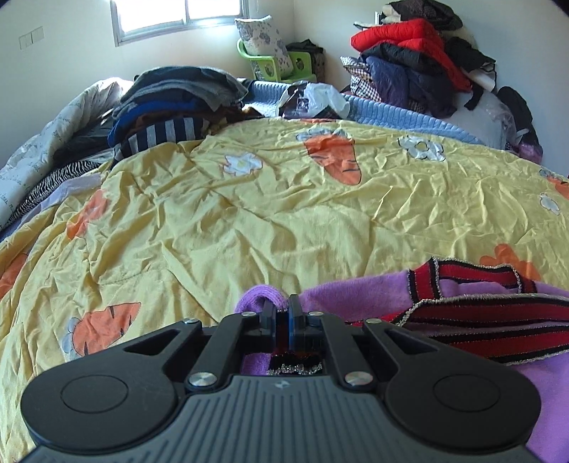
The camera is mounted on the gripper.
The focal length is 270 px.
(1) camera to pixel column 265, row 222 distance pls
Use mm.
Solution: The camera is 285 mm from pixel column 265, row 222.
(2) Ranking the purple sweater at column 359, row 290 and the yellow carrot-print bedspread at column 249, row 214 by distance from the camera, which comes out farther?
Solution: the yellow carrot-print bedspread
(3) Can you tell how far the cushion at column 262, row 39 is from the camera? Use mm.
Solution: I'd say 1539 mm.
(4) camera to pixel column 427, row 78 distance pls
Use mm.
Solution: About 991 mm from the camera.
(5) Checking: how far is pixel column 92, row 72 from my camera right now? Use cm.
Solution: Approximately 115.1 cm.
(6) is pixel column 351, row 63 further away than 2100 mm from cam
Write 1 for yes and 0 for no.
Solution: 0
